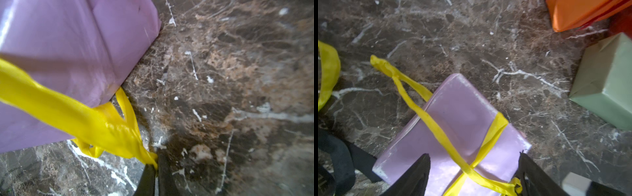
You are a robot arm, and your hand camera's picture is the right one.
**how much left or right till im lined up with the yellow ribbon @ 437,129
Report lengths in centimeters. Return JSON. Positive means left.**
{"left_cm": 3.7}

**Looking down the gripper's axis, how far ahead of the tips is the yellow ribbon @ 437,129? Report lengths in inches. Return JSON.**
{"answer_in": 0.9}

